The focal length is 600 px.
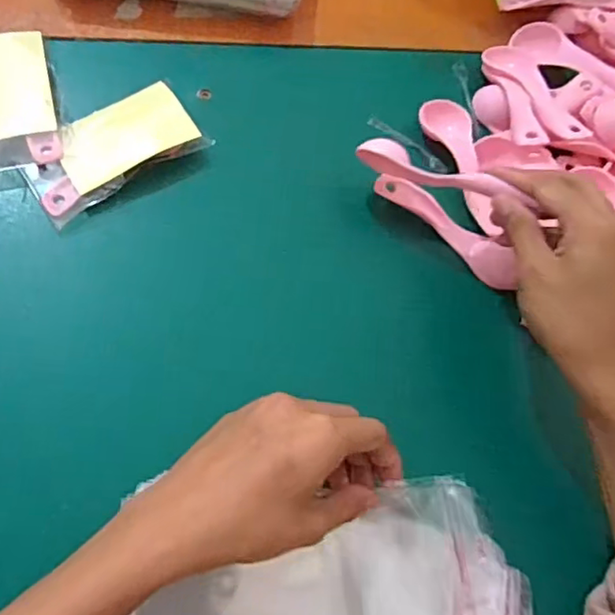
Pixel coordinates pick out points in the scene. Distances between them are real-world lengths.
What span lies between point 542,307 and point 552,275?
17 mm

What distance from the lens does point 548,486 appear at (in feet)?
1.242

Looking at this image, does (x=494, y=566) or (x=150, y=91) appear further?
(x=150, y=91)

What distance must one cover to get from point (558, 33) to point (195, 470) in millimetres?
428

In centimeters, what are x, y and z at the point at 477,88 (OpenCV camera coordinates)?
(12.6, -16.9, 47.3)

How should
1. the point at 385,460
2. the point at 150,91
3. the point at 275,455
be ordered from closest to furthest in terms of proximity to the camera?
the point at 275,455 < the point at 385,460 < the point at 150,91

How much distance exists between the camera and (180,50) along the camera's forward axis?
17.24 inches

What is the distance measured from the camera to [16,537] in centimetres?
34.6

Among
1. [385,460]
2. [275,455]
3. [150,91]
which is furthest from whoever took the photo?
[150,91]

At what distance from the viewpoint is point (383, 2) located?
506 millimetres

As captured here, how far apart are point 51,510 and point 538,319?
30.0 cm

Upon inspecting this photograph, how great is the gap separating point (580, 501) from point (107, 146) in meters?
0.352

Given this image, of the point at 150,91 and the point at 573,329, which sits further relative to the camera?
the point at 150,91

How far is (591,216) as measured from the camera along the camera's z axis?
0.331 meters

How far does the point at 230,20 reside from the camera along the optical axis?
1.474 feet

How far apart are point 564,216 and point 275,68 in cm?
23.2

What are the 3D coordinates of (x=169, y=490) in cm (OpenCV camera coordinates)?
(-6.1, 7.8, 26.3)

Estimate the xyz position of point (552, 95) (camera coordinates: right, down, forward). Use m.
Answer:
(0.170, -0.153, 0.451)

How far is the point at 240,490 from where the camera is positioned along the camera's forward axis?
264 millimetres

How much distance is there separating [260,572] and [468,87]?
0.368 metres

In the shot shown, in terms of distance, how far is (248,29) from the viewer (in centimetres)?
45.0

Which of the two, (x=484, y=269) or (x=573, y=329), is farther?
(x=484, y=269)

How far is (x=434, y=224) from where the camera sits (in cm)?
42.3
